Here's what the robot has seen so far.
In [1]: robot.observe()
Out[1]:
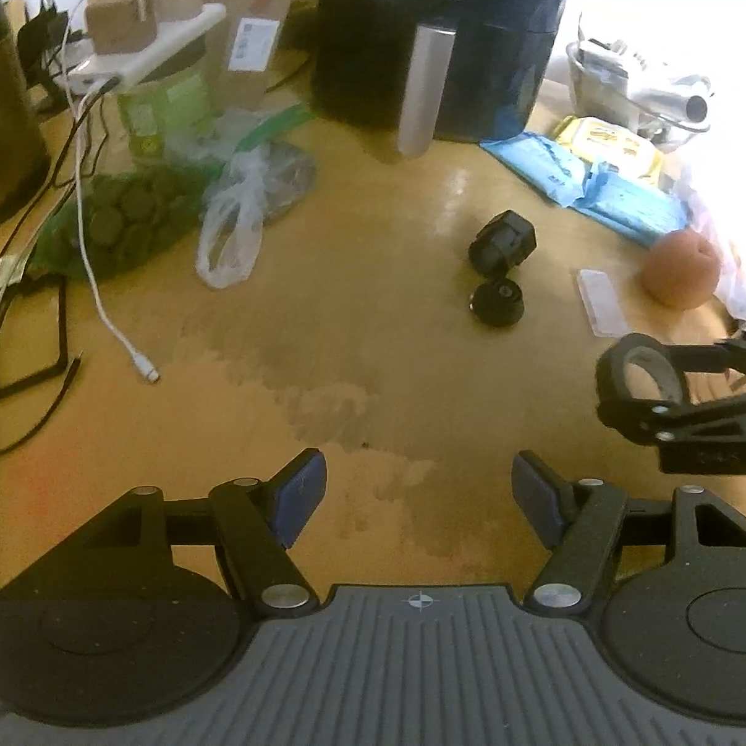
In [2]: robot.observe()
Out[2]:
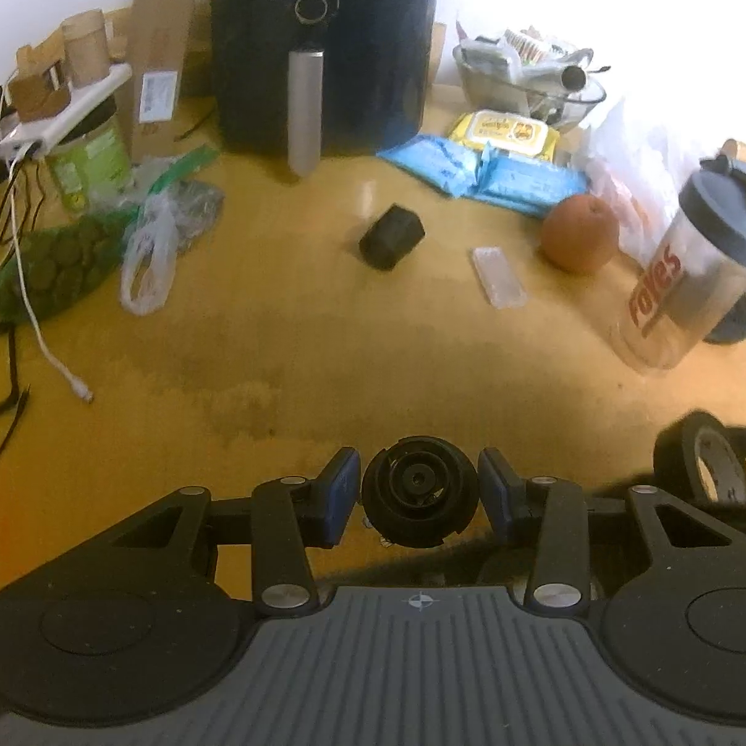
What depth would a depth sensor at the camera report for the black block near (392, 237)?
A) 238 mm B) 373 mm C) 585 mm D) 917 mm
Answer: B
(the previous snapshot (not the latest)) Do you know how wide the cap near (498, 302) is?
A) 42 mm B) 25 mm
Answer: A
